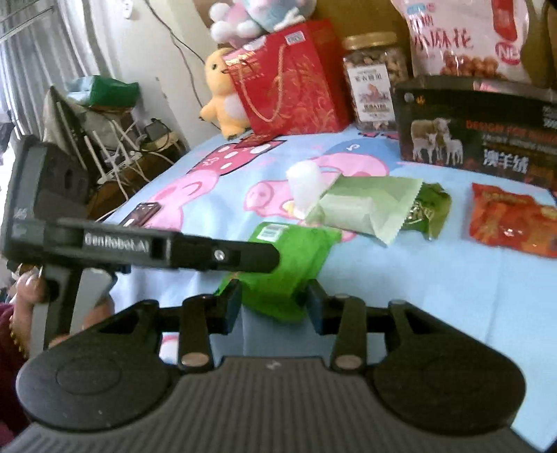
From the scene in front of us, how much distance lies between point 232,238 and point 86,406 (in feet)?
0.708

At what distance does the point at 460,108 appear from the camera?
173mm

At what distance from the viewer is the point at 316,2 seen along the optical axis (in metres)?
0.354

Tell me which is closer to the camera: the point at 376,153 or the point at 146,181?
the point at 376,153

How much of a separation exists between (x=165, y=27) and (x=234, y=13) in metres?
0.389

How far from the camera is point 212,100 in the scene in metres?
0.554

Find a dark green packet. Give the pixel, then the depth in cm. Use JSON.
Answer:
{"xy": [428, 213], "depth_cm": 16.3}

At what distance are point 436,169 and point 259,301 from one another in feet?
0.693

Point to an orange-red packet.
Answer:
[512,220]

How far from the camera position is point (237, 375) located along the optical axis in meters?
0.052

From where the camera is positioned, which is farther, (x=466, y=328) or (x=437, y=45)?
(x=437, y=45)

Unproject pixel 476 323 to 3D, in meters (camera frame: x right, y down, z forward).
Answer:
(0.110, 0.054, 0.099)

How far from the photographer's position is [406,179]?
181 millimetres

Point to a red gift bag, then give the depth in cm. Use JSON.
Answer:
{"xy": [292, 80], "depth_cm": 38.3}

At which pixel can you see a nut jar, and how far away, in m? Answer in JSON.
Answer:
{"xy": [374, 80], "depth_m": 0.305}

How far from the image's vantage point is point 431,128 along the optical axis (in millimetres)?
208

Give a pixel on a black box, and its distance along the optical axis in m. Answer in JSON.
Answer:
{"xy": [480, 129], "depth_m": 0.167}

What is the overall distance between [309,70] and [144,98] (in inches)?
25.56

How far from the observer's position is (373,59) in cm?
29.1

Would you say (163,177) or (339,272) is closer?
(339,272)

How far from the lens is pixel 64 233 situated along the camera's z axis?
8.9 centimetres

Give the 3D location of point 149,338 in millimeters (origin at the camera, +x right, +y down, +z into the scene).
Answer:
(-35, 33, 64)
